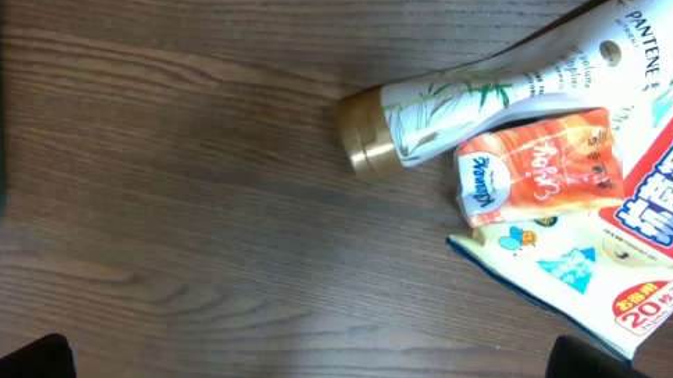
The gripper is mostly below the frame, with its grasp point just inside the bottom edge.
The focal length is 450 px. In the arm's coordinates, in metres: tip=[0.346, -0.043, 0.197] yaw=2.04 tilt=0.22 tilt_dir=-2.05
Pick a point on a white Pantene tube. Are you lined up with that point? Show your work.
White Pantene tube: pixel (651, 47)
Going straight down, the gripper lands at: (341, 167)
Gap right in the picture ≈ 0.138 m
Gap up in the picture ≈ 0.071 m
Picture right, in the arm's axes = (cos(yaw), sin(yaw)) = (cos(2.04), sin(2.04)) = (-0.452, 0.892)
Picture up, in the arm's axes = (-sin(yaw), cos(yaw)) = (-0.892, -0.452)
Move = gap right × picture right + gap up × picture up = 0.138 × (-0.452, 0.892) + 0.071 × (-0.892, -0.452) = (-0.126, 0.091) m
New position = tip + move = (0.346, -0.043) + (-0.126, 0.091) = (0.220, 0.048) m
Distance to move = √((-0.126)² + 0.091²) = 0.155 m
Lined up (within 0.02 m)? 0.155 ≥ 0.02, so no
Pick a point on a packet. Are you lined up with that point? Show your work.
Packet: pixel (540, 170)
Going straight down, the gripper lands at: (341, 167)
Gap right in the picture ≈ 0.104 m
Gap up in the picture ≈ 0.011 m
Picture right, in the arm's axes = (cos(yaw), sin(yaw)) = (cos(2.04), sin(2.04)) = (-0.452, 0.892)
Picture up, in the arm's axes = (-sin(yaw), cos(yaw)) = (-0.892, -0.452)
Move = gap right × picture right + gap up × picture up = 0.104 × (-0.452, 0.892) + 0.011 × (-0.892, -0.452) = (-0.057, 0.088) m
New position = tip + move = (0.346, -0.043) + (-0.057, 0.088) = (0.289, 0.045) m
Distance to move = √((-0.057)² + 0.088²) = 0.105 m
Lined up (within 0.02 m)? 0.105 ≥ 0.02, so no
